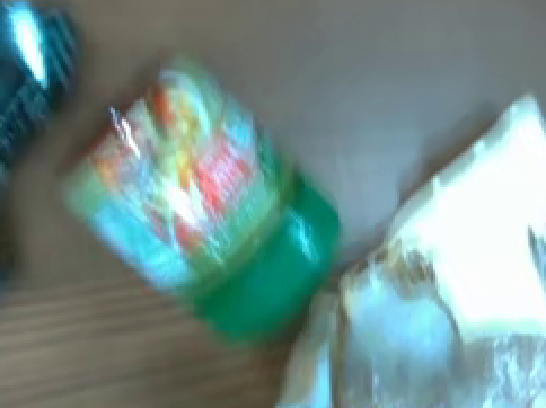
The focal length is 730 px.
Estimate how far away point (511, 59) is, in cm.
38.9
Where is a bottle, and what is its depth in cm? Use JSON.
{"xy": [188, 192], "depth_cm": 23.7}
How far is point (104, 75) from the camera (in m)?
0.296
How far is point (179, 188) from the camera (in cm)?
23.7
